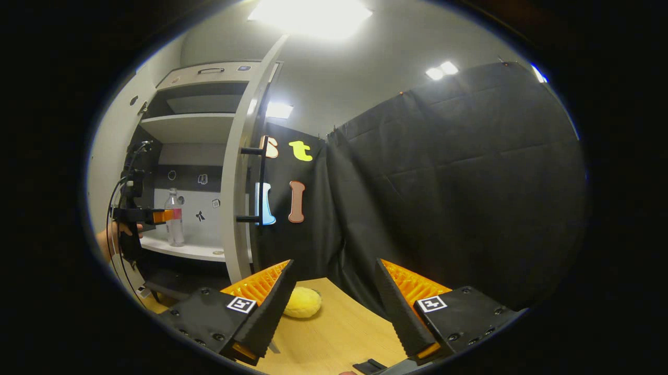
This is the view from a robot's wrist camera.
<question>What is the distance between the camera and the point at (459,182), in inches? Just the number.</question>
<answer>24.1</answer>
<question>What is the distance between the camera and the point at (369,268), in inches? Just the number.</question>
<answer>36.7</answer>
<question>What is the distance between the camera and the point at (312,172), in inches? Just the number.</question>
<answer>48.9</answer>
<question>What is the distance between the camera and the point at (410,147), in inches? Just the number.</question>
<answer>33.3</answer>
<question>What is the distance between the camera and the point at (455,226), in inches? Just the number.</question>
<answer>24.1</answer>
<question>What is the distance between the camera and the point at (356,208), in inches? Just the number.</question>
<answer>44.6</answer>
